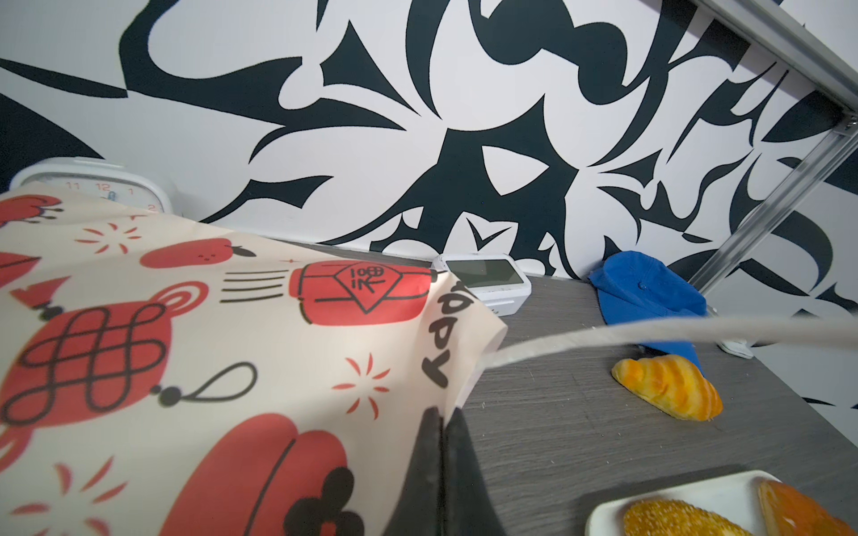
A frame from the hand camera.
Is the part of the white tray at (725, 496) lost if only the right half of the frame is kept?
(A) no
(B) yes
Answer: A
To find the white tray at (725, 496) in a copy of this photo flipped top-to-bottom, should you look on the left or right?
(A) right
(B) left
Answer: A
